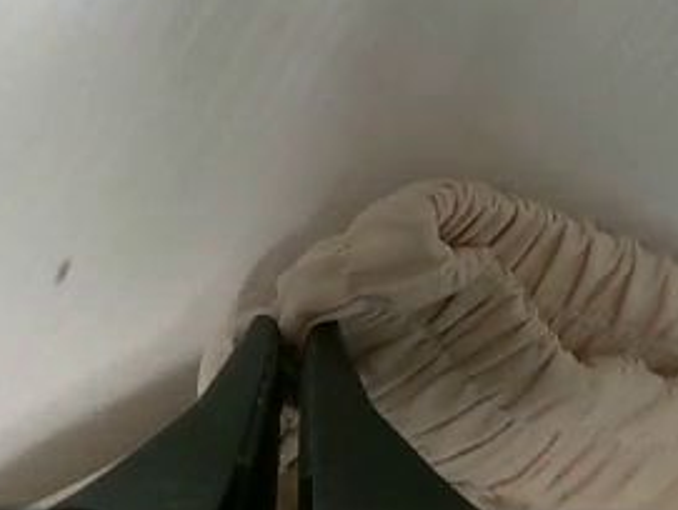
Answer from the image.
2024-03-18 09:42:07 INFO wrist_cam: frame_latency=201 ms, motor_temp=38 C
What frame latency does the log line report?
The log line reports a frame latency of 201 ms.

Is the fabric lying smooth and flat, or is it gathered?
Gathered and bunched up

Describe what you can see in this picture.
Two dark gripper fingers reach up from the bottom edge to a piece of beige, ruched fabric. The fabric lies on a pale, plain surface with soft shadows around it. There is a small dark mark on the surface to the left.

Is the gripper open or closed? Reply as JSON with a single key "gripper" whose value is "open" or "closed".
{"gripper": "closed"}

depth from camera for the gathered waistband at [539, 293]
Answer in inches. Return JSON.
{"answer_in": 6.2}

